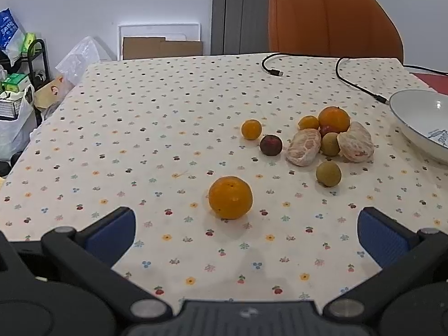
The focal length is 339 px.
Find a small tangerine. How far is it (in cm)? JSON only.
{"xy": [251, 130], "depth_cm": 41.5}
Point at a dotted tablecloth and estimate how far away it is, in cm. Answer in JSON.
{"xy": [143, 145], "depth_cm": 39.7}
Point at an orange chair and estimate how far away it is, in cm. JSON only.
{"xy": [334, 22], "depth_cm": 90.2}
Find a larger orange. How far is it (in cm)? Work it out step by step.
Pixel: (334, 118)
Endpoints: (318, 119), (350, 119)
Size in the image = 350 - 318 = 32 px
Real size ≈ 4.3 cm
Depth = focal length * real size / size in the image = 339 * 4.3 / 32 = 45.6 cm
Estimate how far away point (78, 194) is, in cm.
30.8
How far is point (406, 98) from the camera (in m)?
0.498
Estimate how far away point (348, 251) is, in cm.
26.8
